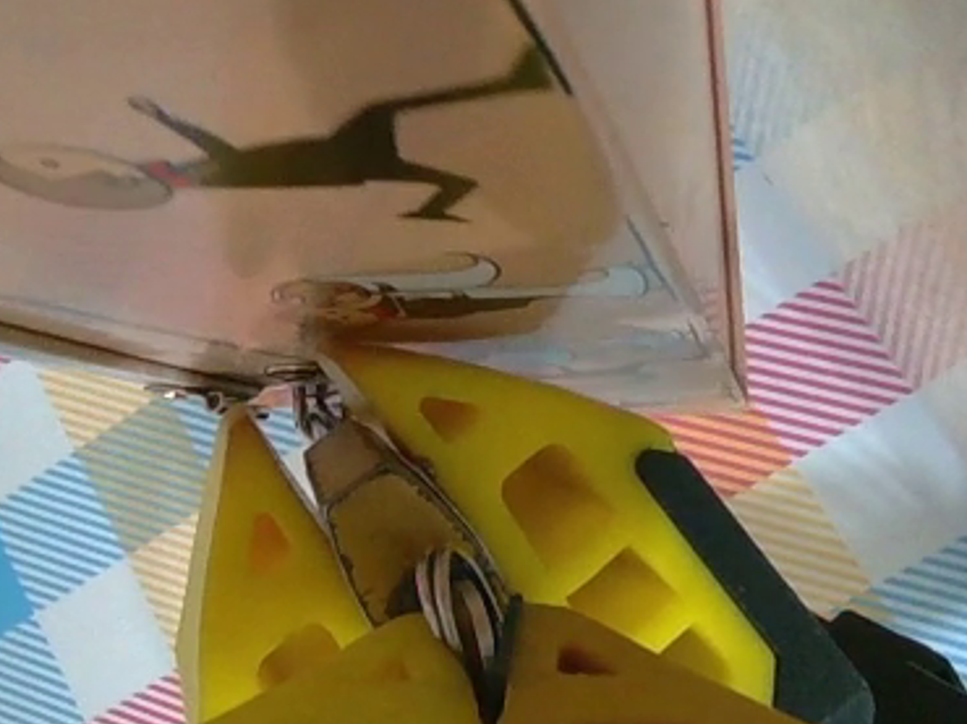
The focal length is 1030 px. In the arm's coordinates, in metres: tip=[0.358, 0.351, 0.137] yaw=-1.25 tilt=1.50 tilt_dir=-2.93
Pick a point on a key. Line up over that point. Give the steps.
Key: at (469, 602)
Going straight down, the gripper lands: right of the image
Offset right in the image ≈ -0.008 m
Offset up in the image ≈ -0.001 m
Image right, in the arm's axes = (cos(yaw), sin(yaw)) = (cos(-1.25), sin(-1.25)) = (0.315, -0.949)
Image up, in the arm's axes = (-sin(yaw), cos(yaw)) = (0.949, 0.315)
Move = offset right × image right + offset up × image up = -0.008 × (0.315, -0.949) + (-0.001) × (0.949, 0.315) = (-0.003, 0.007) m
New position = tip + move = (0.358, 0.351) + (-0.003, 0.007) = (0.355, 0.358) m
Distance to move = √((-0.003)² + 0.007²) = 0.008 m
Lined up to begin with (within 0.02 m)? 0.008 < 0.02, so yes
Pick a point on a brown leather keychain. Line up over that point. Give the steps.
Brown leather keychain: at (375, 505)
Going straight down, the gripper lands: right of the image
Offset right in the image ≈ -0.013 m
Offset up in the image ≈ -0.015 m
Image right, in the arm's axes = (cos(yaw), sin(yaw)) = (cos(-1.25), sin(-1.25)) = (0.315, -0.949)
Image up, in the arm's axes = (-sin(yaw), cos(yaw)) = (0.949, 0.315)
Move = offset right × image right + offset up × image up = -0.013 × (0.315, -0.949) + (-0.015) × (0.949, 0.315) = (-0.018, 0.008) m
New position = tip + move = (0.358, 0.351) + (-0.018, 0.008) = (0.340, 0.359) m
Distance to move = √((-0.018)² + 0.008²) = 0.01970 m
Lined up to begin with (within 0.02 m)? 0.01970 < 0.02, so yes
